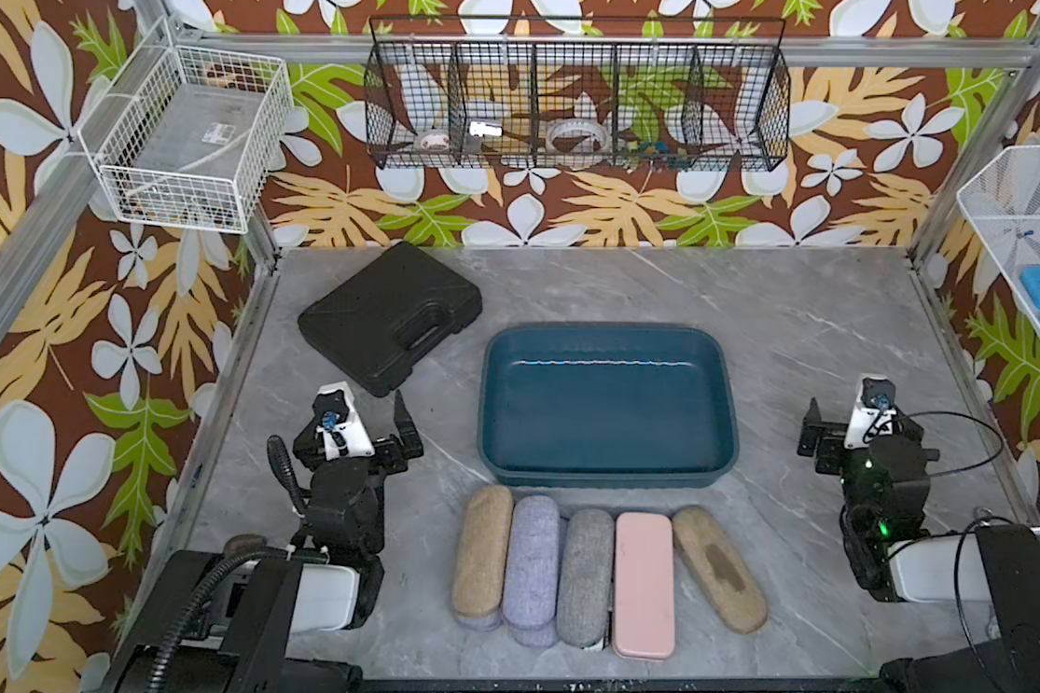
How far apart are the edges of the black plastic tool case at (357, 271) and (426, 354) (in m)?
0.19
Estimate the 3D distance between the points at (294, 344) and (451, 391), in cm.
27.2
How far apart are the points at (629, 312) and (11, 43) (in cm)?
85.2
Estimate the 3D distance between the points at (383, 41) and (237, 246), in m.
0.49
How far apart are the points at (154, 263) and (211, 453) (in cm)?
28.7
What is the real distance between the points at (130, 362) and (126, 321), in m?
0.05
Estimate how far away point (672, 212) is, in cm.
120.9
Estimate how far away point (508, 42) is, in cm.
93.0
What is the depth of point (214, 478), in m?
0.97
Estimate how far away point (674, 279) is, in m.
1.19
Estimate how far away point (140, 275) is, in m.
0.90
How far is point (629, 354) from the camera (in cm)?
108.0
